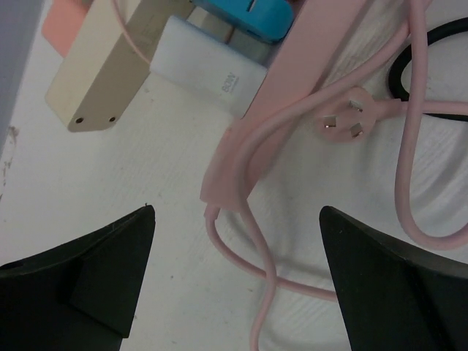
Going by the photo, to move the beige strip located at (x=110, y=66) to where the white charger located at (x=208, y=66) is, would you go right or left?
Right
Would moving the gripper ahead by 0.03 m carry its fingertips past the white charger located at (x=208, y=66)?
No
